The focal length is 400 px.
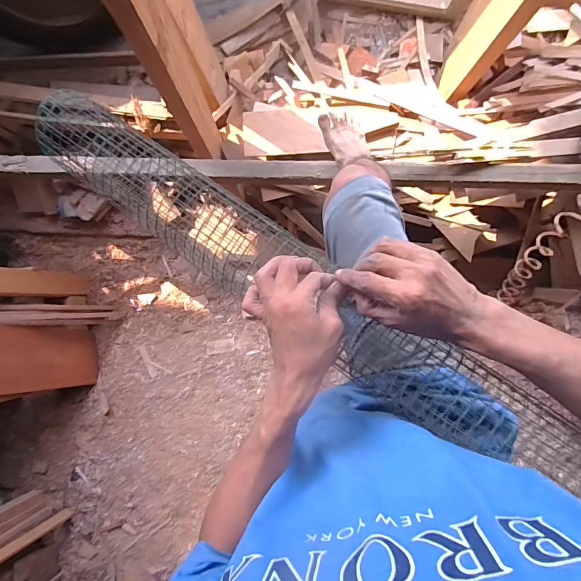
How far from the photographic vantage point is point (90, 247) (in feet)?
5.38

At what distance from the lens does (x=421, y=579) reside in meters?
0.23

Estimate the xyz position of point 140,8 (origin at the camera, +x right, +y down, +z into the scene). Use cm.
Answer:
(-21.3, -39.3, 58.6)

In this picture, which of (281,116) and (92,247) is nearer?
(281,116)

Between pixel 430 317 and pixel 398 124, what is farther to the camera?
pixel 398 124

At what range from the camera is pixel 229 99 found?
124.8 centimetres

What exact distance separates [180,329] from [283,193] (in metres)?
0.65

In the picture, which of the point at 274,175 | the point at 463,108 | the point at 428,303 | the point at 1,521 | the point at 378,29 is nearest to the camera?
the point at 428,303

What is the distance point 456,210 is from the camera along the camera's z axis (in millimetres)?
1210

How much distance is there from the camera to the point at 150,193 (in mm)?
1418

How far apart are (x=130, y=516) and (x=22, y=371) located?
2.119 ft

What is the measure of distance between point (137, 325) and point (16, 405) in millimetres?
672

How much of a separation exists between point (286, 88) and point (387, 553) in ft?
3.91

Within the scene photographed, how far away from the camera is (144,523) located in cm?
137.2

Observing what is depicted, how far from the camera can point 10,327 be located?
128.2 cm

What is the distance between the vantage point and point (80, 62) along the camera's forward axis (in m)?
1.55

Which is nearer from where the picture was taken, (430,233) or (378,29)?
(430,233)

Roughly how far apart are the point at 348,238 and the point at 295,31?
1.16m

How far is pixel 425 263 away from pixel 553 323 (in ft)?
4.09

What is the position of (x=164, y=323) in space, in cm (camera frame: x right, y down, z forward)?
(-48.3, 12.9, 150.3)

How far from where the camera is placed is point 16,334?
130.5 cm

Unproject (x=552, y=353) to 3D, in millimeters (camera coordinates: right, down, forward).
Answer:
(229, 57, 356)

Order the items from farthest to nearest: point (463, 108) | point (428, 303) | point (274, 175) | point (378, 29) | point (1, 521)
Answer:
point (378, 29), point (1, 521), point (463, 108), point (274, 175), point (428, 303)
